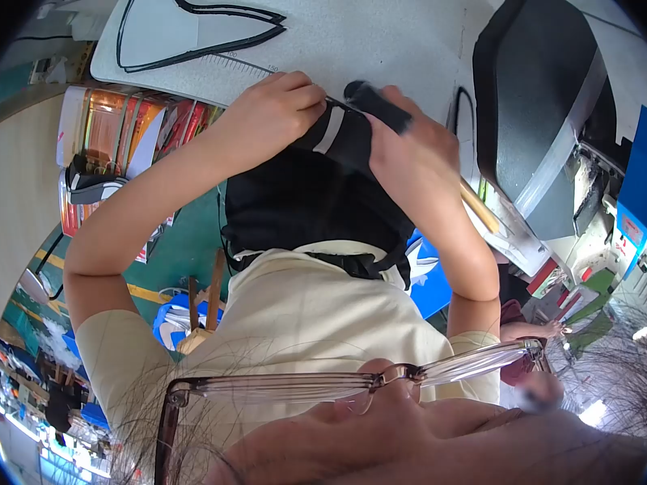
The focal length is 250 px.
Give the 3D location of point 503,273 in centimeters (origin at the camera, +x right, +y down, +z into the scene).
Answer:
(95.5, 15.1, 105.8)

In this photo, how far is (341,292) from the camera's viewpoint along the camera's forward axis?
0.24 meters

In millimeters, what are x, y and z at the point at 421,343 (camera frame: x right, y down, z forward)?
(98, 100, 221)

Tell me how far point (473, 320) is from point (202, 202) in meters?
1.11

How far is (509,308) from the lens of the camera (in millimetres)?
1026

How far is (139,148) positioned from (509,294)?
5.695 ft

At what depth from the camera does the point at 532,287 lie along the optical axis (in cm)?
66.3

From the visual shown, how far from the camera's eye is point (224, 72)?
210 millimetres

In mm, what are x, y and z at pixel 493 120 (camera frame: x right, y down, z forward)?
(108, -81, 118)

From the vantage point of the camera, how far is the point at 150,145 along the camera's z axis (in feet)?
1.40

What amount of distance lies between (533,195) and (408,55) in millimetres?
217

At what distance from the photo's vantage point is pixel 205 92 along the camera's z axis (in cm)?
21.9

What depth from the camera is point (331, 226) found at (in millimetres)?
351

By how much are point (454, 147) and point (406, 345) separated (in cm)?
19.1

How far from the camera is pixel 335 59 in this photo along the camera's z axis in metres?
0.23

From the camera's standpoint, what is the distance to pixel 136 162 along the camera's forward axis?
1.428 ft
